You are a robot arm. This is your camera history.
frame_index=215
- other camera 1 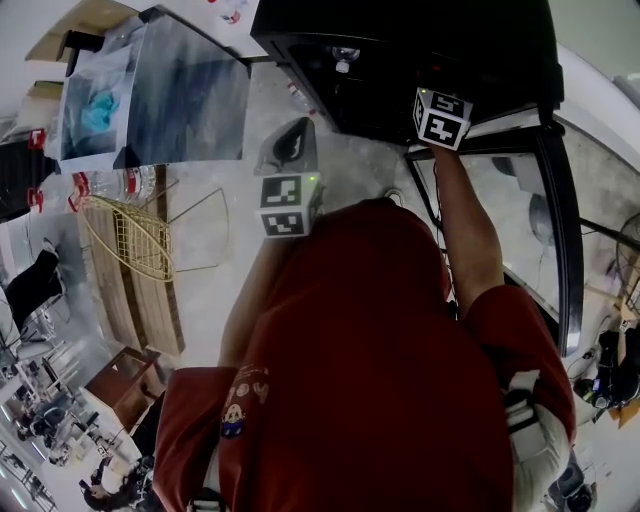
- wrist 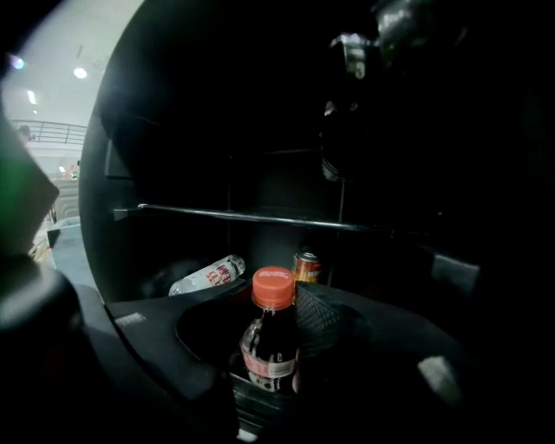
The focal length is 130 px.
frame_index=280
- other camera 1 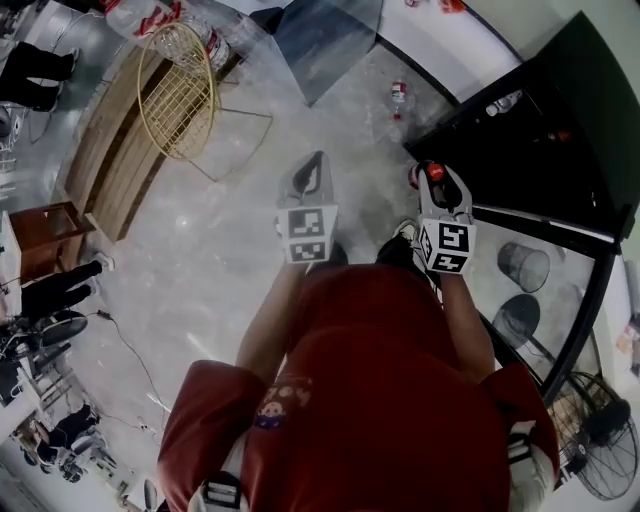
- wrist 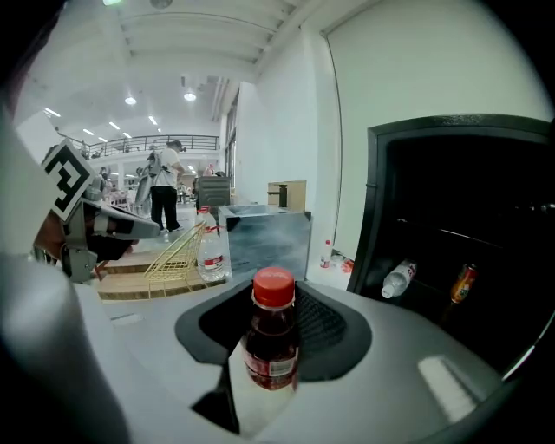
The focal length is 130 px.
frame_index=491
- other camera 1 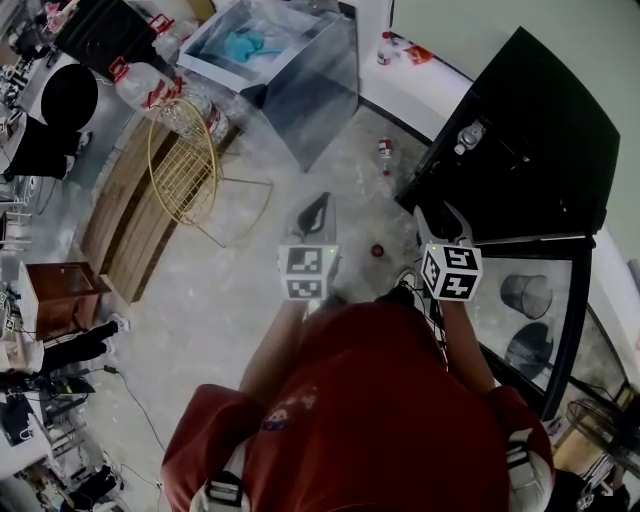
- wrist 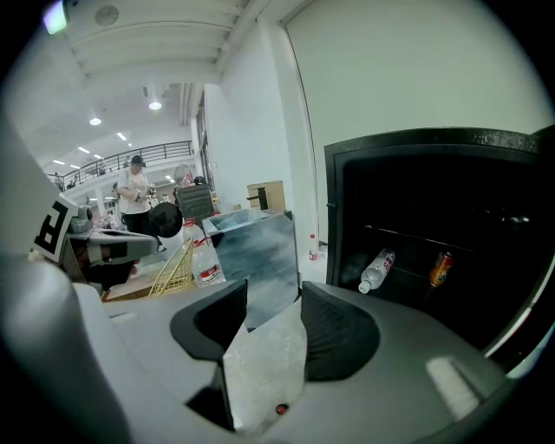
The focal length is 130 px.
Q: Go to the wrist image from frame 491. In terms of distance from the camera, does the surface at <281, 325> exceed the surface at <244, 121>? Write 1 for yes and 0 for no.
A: 0
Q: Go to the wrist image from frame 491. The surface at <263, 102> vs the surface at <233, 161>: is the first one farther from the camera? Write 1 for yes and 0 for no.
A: 0
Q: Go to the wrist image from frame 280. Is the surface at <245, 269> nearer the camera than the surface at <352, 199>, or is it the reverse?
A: the surface at <245, 269>
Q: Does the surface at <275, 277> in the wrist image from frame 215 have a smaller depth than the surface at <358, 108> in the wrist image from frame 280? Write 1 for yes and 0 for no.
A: 1
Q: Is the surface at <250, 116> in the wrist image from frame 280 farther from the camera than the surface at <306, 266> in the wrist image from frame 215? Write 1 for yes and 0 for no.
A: 1
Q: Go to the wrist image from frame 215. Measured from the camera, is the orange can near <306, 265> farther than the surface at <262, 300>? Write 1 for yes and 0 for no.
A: 1
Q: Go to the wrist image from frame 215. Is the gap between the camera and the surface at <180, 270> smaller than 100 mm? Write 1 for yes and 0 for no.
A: 0
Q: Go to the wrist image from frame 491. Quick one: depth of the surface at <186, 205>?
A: 1823 mm
